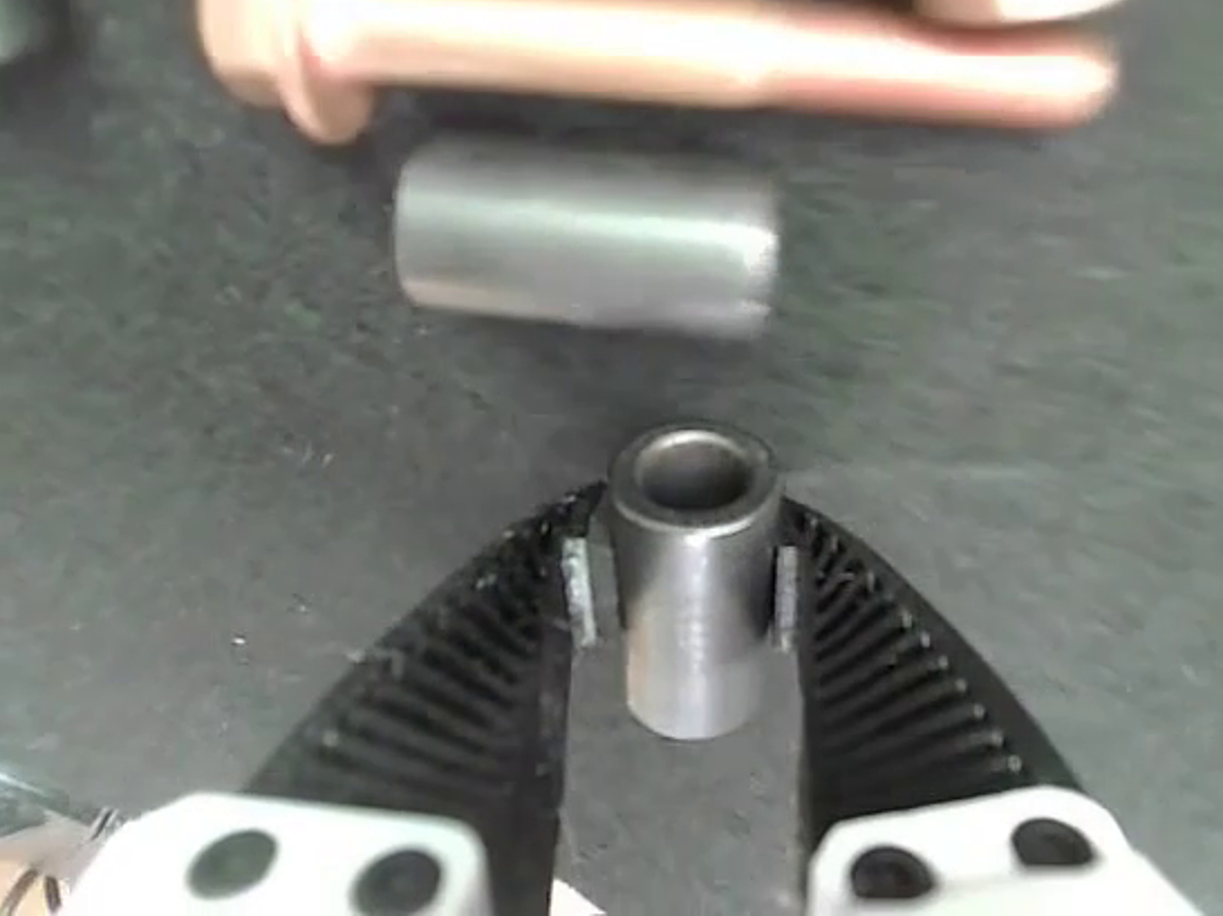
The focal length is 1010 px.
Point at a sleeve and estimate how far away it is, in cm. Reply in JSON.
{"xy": [695, 583], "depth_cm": 11.6}
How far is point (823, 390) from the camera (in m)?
0.126
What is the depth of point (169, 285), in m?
0.129
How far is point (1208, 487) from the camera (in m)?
0.126
